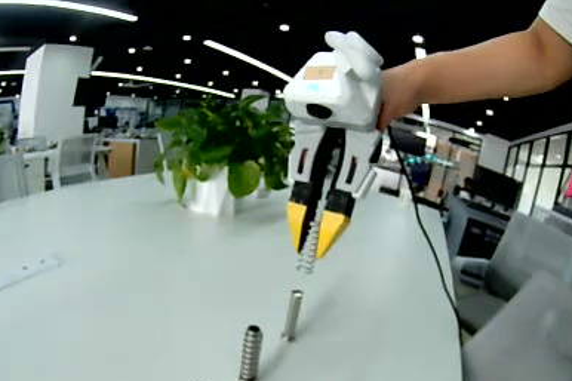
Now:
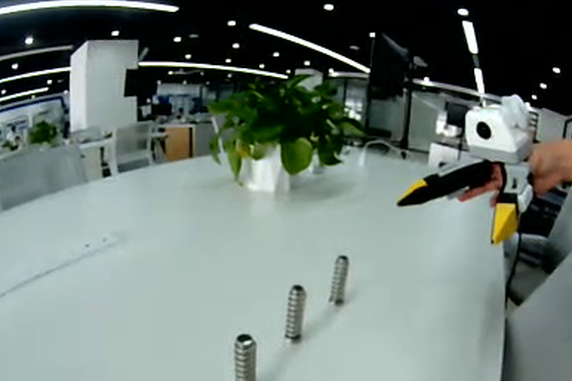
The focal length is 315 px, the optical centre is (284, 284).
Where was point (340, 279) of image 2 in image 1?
[293, 314]
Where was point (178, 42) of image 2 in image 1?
[132, 53]
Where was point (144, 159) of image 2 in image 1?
[86, 173]
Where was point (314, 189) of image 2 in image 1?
[259, 213]
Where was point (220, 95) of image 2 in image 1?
[166, 111]
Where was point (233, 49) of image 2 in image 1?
[184, 65]
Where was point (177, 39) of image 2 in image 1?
[131, 50]
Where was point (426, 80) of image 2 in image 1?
hidden
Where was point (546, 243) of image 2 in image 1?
[488, 266]
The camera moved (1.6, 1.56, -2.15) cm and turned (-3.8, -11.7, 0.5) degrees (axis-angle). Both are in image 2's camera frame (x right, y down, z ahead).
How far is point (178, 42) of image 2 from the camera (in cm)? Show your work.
Same point in image 1: (132, 53)
Lens distortion: too large to triangulate
Depth by eye ~ 446.7 cm
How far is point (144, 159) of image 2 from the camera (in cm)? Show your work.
Same point in image 1: (86, 173)
Lens distortion: too large to triangulate
Depth by eye ~ 276.0 cm
